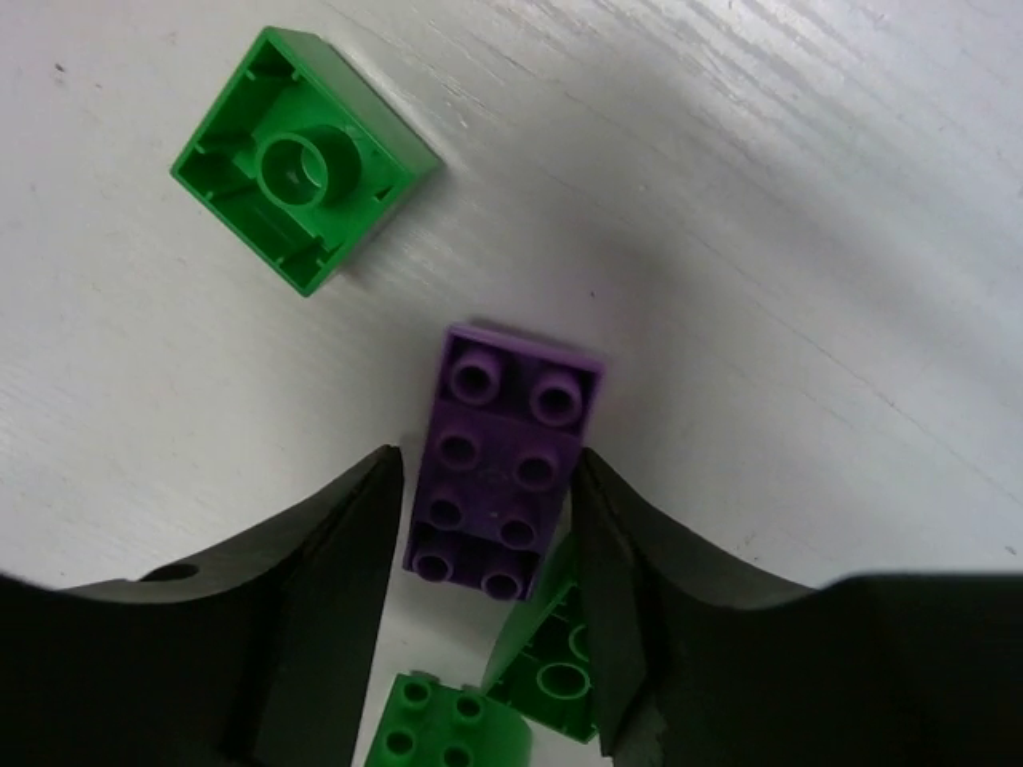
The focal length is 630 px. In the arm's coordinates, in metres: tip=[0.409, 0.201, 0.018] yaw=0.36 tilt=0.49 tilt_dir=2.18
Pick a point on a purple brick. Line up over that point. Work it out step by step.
Purple brick: at (513, 403)
Where the gripper would land: (485, 462)
Gap right in the picture ~ 0.008 m
Gap up in the picture ~ 0.022 m
Picture right, in the arm's axes = (cos(yaw), sin(yaw)) = (cos(0.36), sin(0.36)) = (0.936, 0.352)
Picture up, in the arm's axes = (-sin(yaw), cos(yaw)) = (-0.352, 0.936)
Move = gap right * picture right + gap up * picture up = 0.008 * (0.936, 0.352) + 0.022 * (-0.352, 0.936) = (0.000, 0.023) m
New position = tip + move = (0.409, 0.201) + (0.000, 0.023) = (0.409, 0.224) m
Length of the move = sqrt(0.000**2 + 0.023**2) = 0.023 m
Already lined up (within 0.02 m)? 0.023 >= 0.02, so no
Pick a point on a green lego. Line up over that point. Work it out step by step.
Green lego: at (299, 158)
Where the gripper would land: (485, 462)
Gap right in the picture ~ -0.031 m
Gap up in the picture ~ 0.068 m
Picture right, in the arm's axes = (cos(yaw), sin(yaw)) = (cos(0.36), sin(0.36)) = (0.936, 0.352)
Picture up, in the arm's axes = (-sin(yaw), cos(yaw)) = (-0.352, 0.936)
Move = gap right * picture right + gap up * picture up = -0.031 * (0.936, 0.352) + 0.068 * (-0.352, 0.936) = (-0.053, 0.053) m
New position = tip + move = (0.409, 0.201) + (-0.053, 0.053) = (0.356, 0.254) m
Length of the move = sqrt((-0.053)**2 + 0.053**2) = 0.075 m
Already lined up (within 0.02 m)? 0.075 >= 0.02, so no
